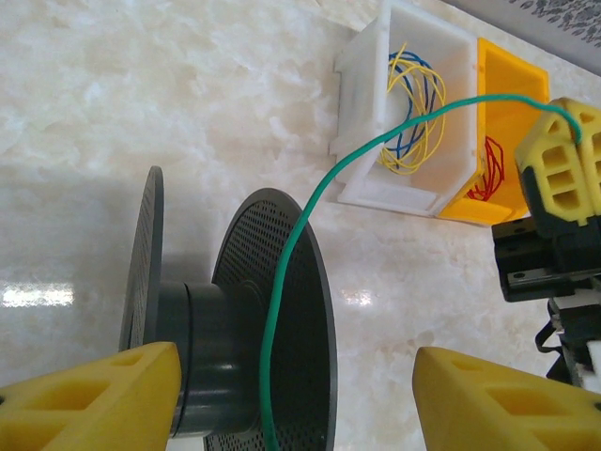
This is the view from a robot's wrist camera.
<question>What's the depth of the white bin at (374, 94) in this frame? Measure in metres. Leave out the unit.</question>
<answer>0.311</answer>
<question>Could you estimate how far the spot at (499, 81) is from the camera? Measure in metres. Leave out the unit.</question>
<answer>0.425</answer>
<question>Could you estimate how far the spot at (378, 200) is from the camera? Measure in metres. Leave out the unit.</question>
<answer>0.355</answer>
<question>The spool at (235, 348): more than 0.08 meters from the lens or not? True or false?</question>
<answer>true</answer>
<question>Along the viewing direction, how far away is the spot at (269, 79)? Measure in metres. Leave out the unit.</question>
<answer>0.352</answer>
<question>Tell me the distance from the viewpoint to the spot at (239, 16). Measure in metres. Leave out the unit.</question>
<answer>0.344</answer>
